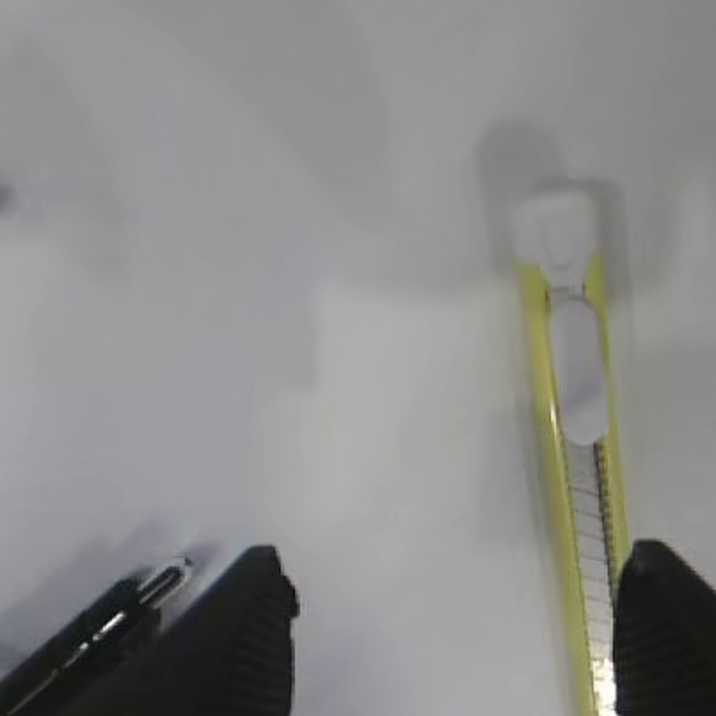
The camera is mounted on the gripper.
Prompt: Still short of the yellow utility knife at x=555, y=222 after the jaws advance 8.9 cm straight ahead? (Y/N)
Response: N.

Prompt: Gripper aimed at the yellow utility knife, within 3 cm? (Y/N)
Response: N.

